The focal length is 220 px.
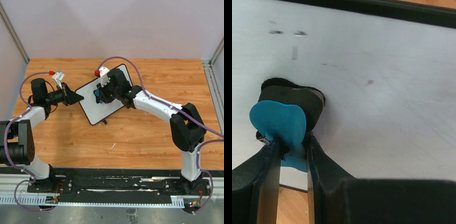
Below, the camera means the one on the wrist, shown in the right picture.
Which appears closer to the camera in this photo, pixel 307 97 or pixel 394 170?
pixel 307 97

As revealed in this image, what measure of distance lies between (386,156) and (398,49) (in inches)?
3.52

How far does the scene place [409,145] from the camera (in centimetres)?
15.5

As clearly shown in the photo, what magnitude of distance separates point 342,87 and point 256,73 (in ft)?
0.162

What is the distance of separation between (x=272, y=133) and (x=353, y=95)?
5.0cm

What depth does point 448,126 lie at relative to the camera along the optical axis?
0.451ft

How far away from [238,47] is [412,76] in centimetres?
8.8

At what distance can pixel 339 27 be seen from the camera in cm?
9.6

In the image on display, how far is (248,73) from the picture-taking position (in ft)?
0.388

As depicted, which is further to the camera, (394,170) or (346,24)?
(394,170)

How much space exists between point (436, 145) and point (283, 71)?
0.349 ft

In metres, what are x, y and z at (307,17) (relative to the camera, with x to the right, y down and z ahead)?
(-0.016, -0.041, 0.093)

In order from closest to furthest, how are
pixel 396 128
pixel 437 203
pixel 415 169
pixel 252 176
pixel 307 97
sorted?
1. pixel 437 203
2. pixel 252 176
3. pixel 307 97
4. pixel 396 128
5. pixel 415 169

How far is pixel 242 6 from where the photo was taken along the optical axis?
0.090 m

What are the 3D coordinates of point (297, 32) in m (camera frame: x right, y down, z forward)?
(-0.021, -0.037, 0.098)

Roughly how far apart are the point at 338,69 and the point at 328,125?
0.046m

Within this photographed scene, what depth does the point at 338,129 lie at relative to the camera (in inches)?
5.95

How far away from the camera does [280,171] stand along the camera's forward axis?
0.082 metres

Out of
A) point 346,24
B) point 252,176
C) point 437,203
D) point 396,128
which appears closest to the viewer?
point 437,203

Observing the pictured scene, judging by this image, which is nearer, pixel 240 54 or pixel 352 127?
pixel 240 54

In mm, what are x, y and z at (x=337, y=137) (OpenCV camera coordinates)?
(-5, 18, 157)

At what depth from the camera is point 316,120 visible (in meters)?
0.117

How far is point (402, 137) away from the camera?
0.489ft
